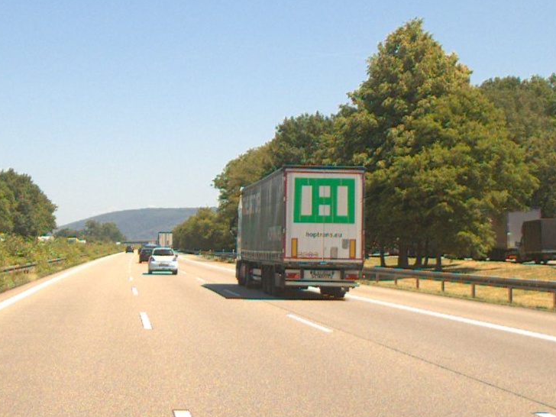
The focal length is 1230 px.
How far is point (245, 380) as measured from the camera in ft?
47.1

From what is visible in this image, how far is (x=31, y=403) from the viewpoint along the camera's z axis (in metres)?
11.9

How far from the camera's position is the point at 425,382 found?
48.1ft

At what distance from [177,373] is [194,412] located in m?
3.56

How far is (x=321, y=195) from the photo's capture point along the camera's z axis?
3778cm

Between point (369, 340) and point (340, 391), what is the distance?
786 centimetres

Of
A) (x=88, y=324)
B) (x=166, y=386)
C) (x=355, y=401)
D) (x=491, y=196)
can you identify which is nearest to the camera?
(x=355, y=401)

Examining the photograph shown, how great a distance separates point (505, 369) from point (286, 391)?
13.7 feet

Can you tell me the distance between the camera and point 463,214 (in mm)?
78180

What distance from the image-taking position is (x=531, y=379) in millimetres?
15319

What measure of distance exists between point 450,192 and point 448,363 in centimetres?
6097

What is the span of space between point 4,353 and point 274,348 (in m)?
4.27

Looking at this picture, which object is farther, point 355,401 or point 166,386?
point 166,386

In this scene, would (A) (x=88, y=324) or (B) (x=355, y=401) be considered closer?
(B) (x=355, y=401)

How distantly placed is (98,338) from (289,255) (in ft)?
56.2

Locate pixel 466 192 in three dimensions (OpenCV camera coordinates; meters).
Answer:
(11.74, -0.91, 78.58)

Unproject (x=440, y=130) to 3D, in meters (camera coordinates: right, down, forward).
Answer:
(10.21, -4.68, 79.51)

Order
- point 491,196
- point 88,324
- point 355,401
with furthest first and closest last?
point 491,196
point 88,324
point 355,401

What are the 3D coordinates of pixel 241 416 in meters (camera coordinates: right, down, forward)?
(-0.33, 1.83, 11.35)

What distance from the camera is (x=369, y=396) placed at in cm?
1306

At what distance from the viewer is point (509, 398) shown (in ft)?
43.5

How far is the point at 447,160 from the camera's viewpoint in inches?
3095
